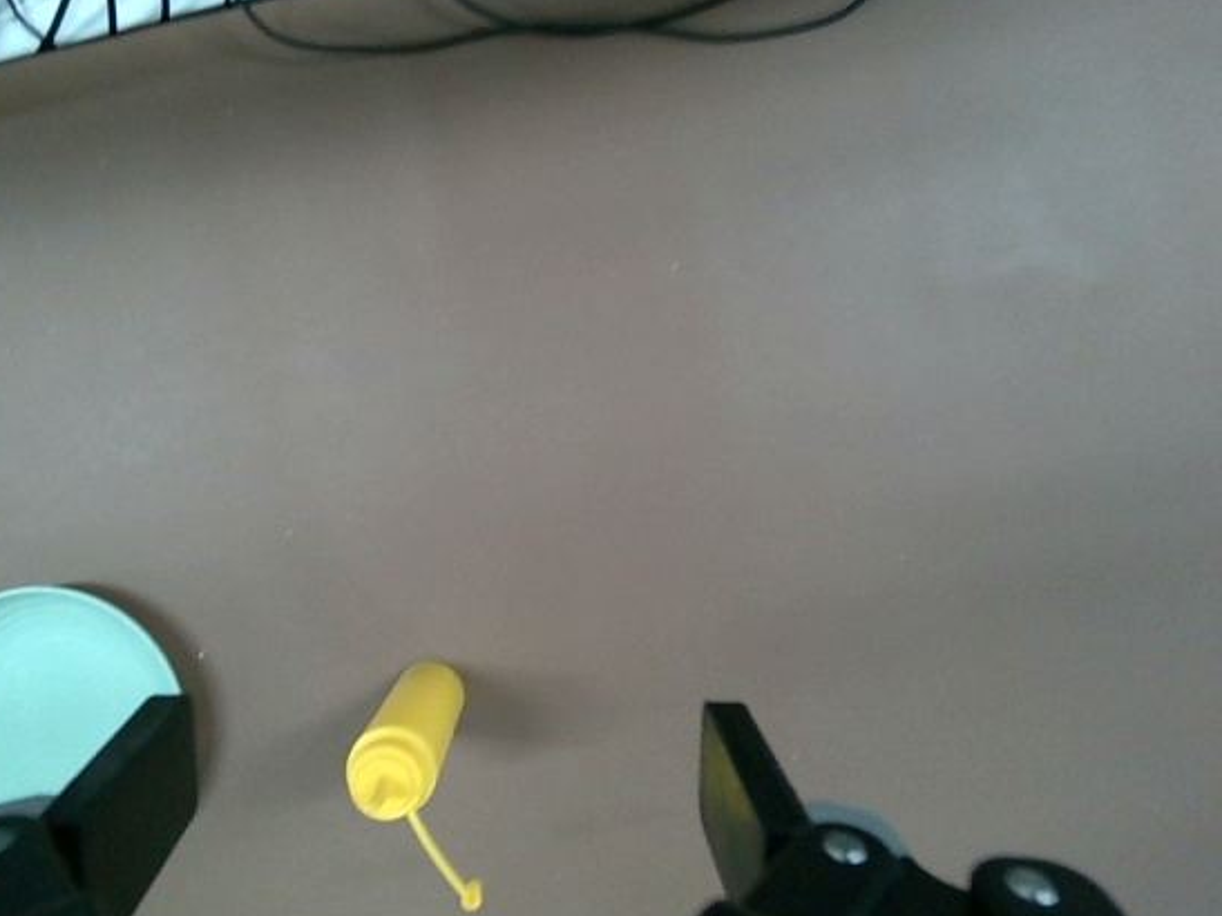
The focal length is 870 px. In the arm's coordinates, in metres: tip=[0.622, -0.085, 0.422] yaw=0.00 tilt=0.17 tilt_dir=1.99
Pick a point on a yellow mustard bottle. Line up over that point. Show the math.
Yellow mustard bottle: pixel (405, 742)
Spot straight below the gripper: (537, 520)
Gap right in the image ~ -0.065 m
Gap up in the image ~ -0.103 m
Image right, in the arm's axes = (cos(yaw), sin(yaw)) = (cos(0.00), sin(0.00)) = (1.000, 0.000)
Image up, in the arm's axes = (-sin(yaw), cos(yaw)) = (0.000, 1.000)
Move = gap right * image right + gap up * image up = -0.065 * (1.000, 0.000) + (-0.103) * (0.000, 1.000) = (-0.065, -0.103) m
Target = tip + move = (0.622, -0.085) + (-0.065, -0.103) = (0.557, -0.188) m
Distance to move = sqrt((-0.065)**2 + (-0.103)**2) = 0.122 m
Lined up before moving (within 0.02 m)? 0.122 >= 0.02, so no
